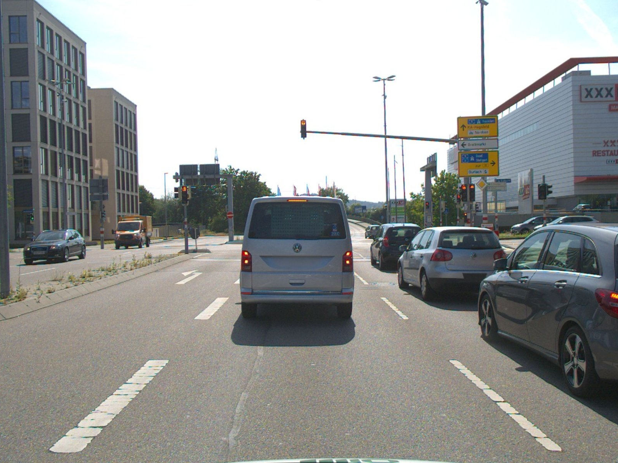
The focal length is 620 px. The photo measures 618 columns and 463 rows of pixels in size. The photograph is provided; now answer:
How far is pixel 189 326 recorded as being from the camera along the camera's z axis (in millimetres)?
9485

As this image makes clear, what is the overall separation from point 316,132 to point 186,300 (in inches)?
751

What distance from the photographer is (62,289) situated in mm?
13127

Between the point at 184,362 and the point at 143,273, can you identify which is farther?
the point at 143,273

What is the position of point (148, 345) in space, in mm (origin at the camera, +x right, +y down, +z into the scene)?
(-2067, 1392, 8044)

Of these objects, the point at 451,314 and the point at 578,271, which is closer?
the point at 578,271

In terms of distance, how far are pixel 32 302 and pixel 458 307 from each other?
776 cm

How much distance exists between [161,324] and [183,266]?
13052 millimetres

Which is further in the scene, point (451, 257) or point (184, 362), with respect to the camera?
point (451, 257)

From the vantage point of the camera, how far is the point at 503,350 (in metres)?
7.71

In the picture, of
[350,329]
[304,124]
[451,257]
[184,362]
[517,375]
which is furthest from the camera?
[304,124]

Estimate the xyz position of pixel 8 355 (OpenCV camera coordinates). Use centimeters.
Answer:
(-356, 140, 743)

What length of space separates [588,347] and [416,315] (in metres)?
5.05

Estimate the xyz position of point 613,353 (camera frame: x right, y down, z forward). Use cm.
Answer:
(261, 99, 532)

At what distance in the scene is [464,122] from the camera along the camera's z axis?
30.5 m

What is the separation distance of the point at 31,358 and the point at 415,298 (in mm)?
7923

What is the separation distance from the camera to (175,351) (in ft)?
24.9

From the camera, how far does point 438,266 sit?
12.4 m

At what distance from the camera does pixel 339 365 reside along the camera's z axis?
7049mm

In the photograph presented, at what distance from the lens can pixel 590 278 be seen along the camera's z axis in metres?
5.71

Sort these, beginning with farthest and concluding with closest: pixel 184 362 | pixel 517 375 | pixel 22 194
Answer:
pixel 22 194 > pixel 184 362 > pixel 517 375

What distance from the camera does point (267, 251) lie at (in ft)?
32.1

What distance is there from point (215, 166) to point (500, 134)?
31864 millimetres
